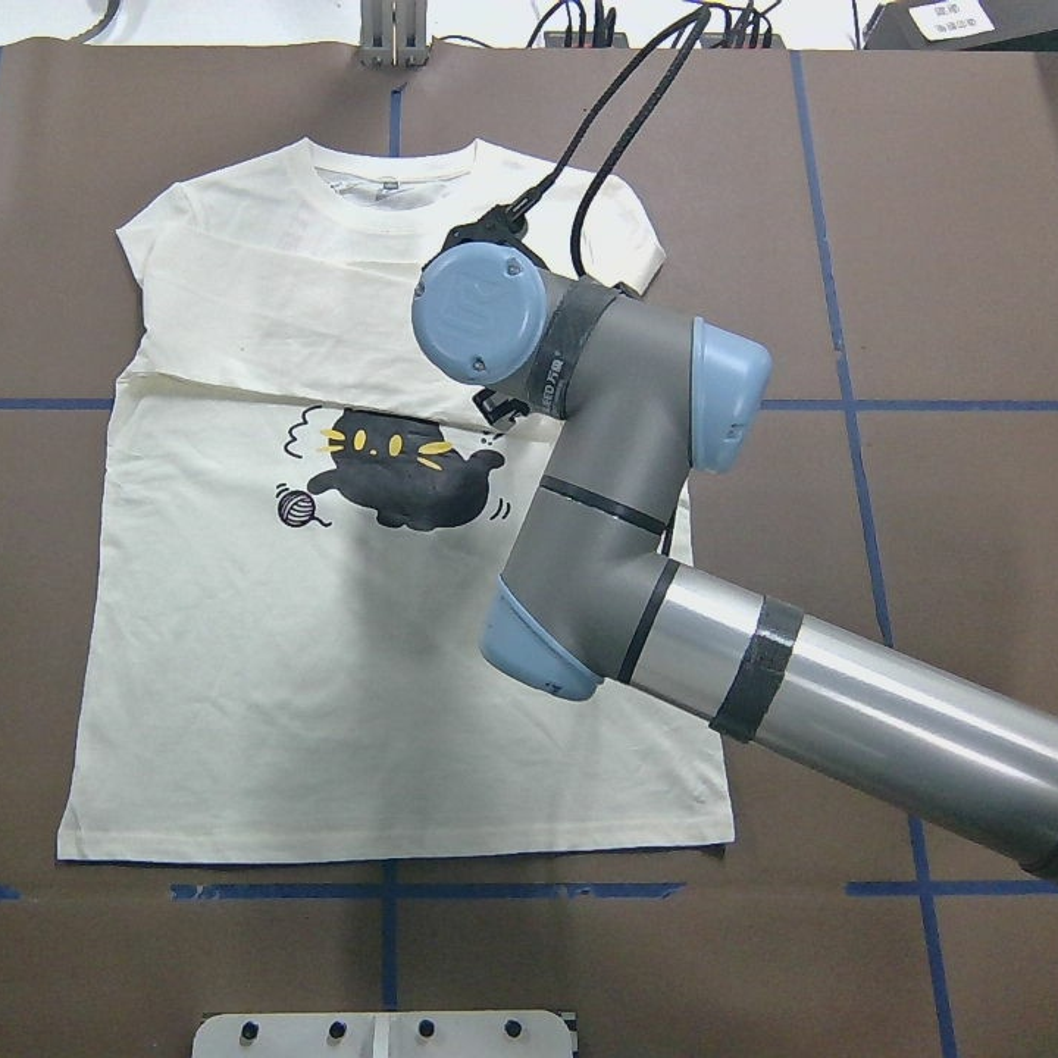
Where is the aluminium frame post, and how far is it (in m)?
(393, 33), 0.991 m
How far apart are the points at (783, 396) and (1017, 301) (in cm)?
24.6
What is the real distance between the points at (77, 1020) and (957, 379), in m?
0.88
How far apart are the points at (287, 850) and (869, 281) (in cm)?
71.4
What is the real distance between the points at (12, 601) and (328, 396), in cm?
31.2
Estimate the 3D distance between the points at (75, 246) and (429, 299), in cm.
51.9
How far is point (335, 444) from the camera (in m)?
0.88
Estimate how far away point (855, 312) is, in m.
0.94
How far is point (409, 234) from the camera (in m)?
0.96
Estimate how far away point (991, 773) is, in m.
0.49
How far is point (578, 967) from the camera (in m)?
0.74
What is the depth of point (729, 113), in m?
1.02
